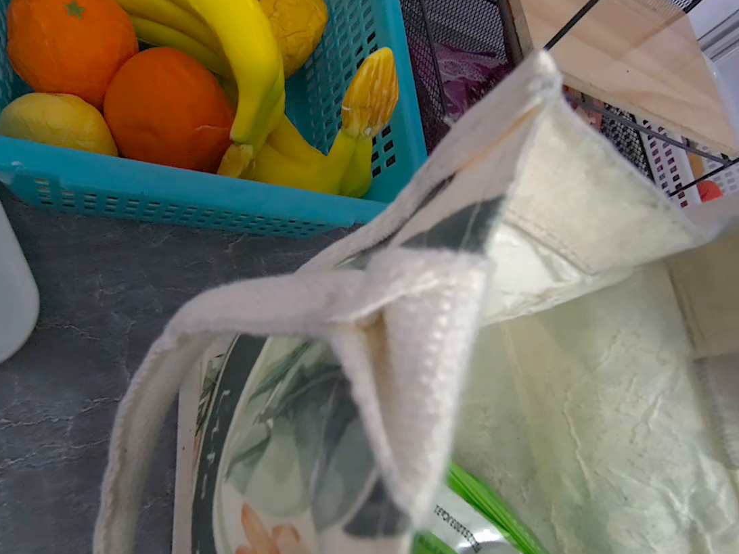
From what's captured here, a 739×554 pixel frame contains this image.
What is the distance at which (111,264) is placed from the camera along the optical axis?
27.9cm

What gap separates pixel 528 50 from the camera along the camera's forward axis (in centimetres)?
29.9

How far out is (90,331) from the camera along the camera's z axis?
0.26 m

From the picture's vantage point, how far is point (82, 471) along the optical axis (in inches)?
9.17

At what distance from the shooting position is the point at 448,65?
1.348ft

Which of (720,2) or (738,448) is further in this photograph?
(720,2)

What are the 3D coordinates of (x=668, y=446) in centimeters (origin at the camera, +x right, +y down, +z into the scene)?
(12.1, 6.5, 18.7)

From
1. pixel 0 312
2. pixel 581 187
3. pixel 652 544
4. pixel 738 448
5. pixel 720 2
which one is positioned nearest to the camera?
pixel 581 187

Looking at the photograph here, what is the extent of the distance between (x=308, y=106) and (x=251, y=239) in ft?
0.43

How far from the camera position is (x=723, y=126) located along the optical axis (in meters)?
0.45

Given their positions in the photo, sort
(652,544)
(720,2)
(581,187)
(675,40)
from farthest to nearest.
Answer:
(720,2)
(675,40)
(652,544)
(581,187)

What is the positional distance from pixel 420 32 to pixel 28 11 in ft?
0.92

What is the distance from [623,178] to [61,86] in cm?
28.8

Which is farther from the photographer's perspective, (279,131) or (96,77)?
(279,131)

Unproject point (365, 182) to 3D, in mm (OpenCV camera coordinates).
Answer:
(-3, -57, 310)

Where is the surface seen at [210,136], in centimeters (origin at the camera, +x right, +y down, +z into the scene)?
(-9.5, -7.7, 27.5)

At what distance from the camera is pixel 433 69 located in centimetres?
39.3

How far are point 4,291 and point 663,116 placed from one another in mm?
464

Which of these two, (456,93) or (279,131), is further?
(456,93)

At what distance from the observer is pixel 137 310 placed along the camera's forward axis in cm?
27.8

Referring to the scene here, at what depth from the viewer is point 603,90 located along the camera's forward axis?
33.4 cm

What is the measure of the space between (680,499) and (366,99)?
23.5 cm

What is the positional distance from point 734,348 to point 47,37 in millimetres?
351
